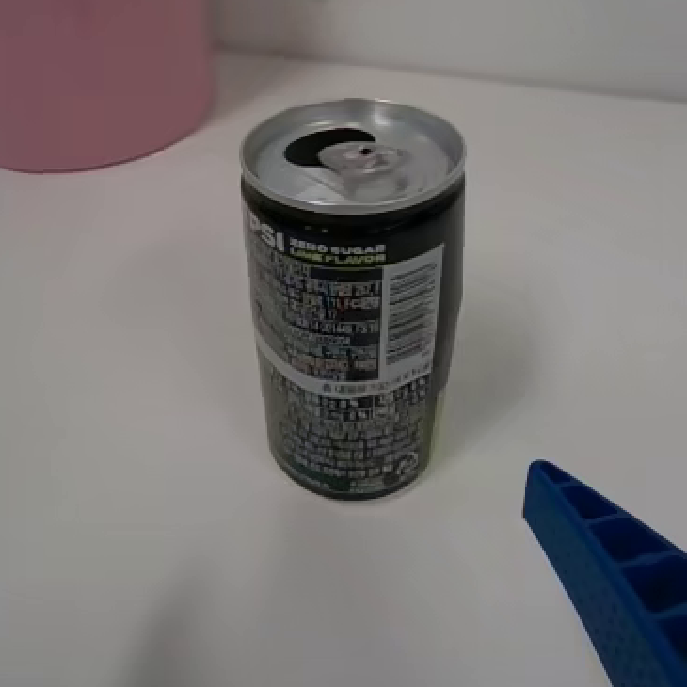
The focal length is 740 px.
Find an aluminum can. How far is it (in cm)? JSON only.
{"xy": [349, 303], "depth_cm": 16.8}
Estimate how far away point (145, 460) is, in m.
0.234
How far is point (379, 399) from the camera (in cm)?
18.9
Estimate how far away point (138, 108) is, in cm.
37.6
